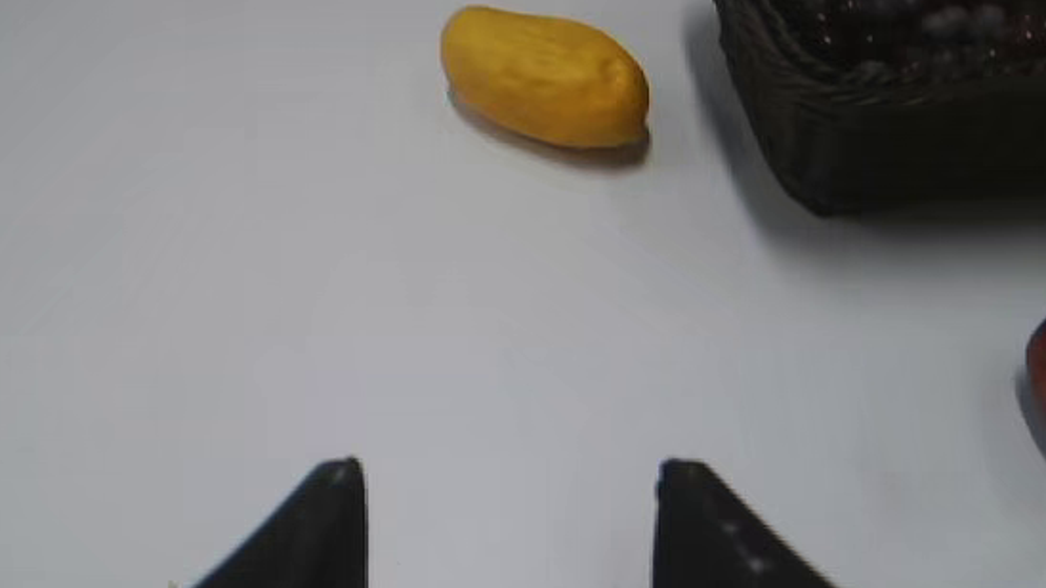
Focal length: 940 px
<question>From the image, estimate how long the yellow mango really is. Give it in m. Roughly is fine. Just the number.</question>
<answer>0.11</answer>
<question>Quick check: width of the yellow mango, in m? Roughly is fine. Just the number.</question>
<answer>0.07</answer>
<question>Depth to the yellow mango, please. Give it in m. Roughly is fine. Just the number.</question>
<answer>0.46</answer>
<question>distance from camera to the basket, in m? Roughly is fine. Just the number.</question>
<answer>0.41</answer>
